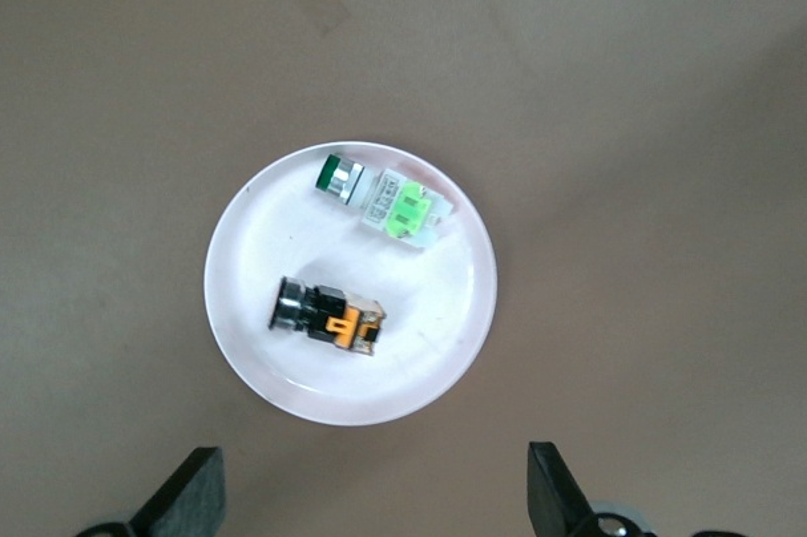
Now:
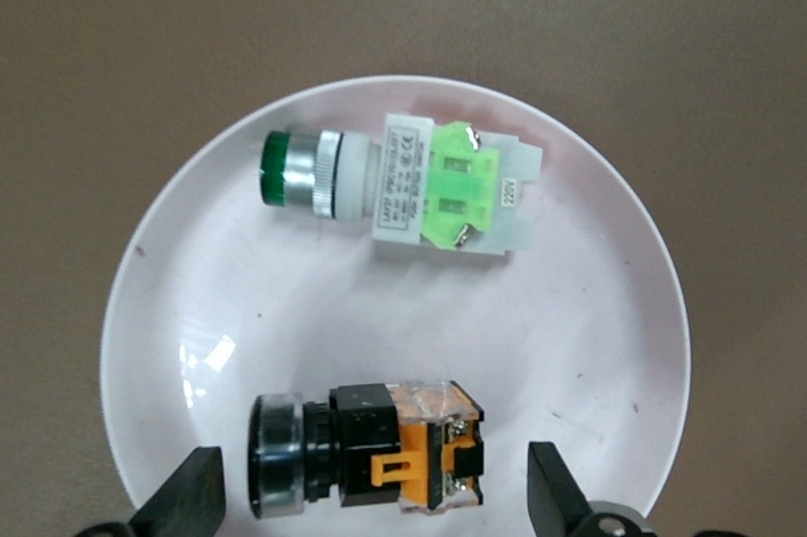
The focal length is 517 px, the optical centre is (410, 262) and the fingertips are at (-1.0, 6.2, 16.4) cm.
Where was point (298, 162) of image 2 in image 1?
[339, 175]
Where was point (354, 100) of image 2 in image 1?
[373, 152]
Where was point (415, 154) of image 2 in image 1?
[393, 191]
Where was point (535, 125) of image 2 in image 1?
[453, 193]
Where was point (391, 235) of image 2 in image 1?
[370, 223]
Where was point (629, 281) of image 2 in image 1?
[475, 280]
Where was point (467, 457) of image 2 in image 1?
[371, 332]
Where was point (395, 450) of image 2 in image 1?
[341, 318]
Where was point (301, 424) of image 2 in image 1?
[302, 294]
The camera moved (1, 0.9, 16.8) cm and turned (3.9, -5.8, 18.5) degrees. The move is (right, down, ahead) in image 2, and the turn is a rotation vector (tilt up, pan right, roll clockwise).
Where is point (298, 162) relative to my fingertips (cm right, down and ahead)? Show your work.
In image 1: (339, 175)
Lens distortion: small
Without the rotation = (339, 175) rotated by (-3.9, 5.8, -18.5) degrees = (373, 229)
Disparity in x = 373 − 298 = 75 px
Pixels from centre = 373 − 410 = -37 px
Depth = (focal length × move right − pixels from centre × move ahead) ÷ disparity = (517 × 1 − (-37) × 16.8) ÷ 75 = (517 − (-621.6)) ÷ 75 = 1138.6 ÷ 75 = 15.2 cm
Right of the camera = (x − centre x) × depth ÷ focal length = (298 − 410) × 15.2 ÷ 517 = -3.3 cm
Down from the camera = (y − centre y) × depth ÷ focal length = (162 − 262) × 15.2 ÷ 517 = -2.9 cm
From the fingertips = (right, down, depth) − fingertips = (-3.3, -2.9, 15.2) − (-1.0, 6.2, 16.4) = (-2.3, -9.1, -1.2) cm
Would closing now pinch that exact spot? no
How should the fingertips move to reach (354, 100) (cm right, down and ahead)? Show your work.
In image 1: (373, 152)
Lens distortion: small
Without the rotation = (373, 152) rotated by (-3.9, 5.8, -18.5) degrees = (398, 197)
Disparity in y = 197 − 100 = 97 px
Pixels from centre = 197 − 262 = -65 px
Depth = (focal length × move down − pixels from centre × move ahead) ÷ disparity = (517 × 0.9 − (-65) × 16.8) ÷ 97 = (465.3 − (-1092)) ÷ 97 = 1557.3 ÷ 97 = 16.1 cm
Right of the camera = (x − centre x) × depth ÷ focal length = (354 − 410) × 16.1 ÷ 517 = -1.7 cm
Down from the camera = (y − centre y) × depth ÷ focal length = (100 − 262) × 16.1 ÷ 517 = -5.0 cm
From the fingertips = (right, down, depth) − fingertips = (-1.7, -5.0, 16.1) − (-1.0, 6.2, 16.4) = (-0.7, -11.2, -0.3) cm
Would closing now pinch that exact spot? no
